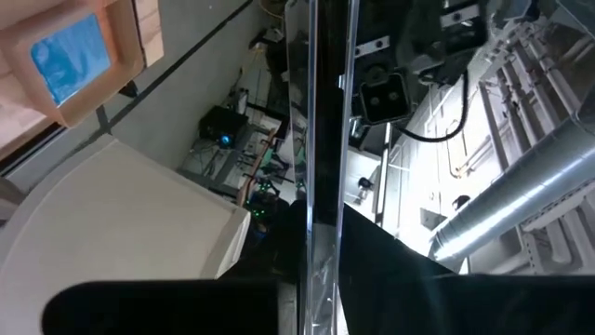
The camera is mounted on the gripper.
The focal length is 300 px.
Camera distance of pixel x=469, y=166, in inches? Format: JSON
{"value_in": 136.2}

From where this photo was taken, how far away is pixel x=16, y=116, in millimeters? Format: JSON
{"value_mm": 556}

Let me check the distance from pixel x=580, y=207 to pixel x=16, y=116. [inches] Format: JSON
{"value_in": 108.2}

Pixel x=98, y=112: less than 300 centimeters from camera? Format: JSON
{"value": true}

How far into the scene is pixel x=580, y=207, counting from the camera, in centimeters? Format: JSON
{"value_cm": 192.7}

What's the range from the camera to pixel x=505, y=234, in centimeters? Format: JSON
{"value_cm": 243.5}

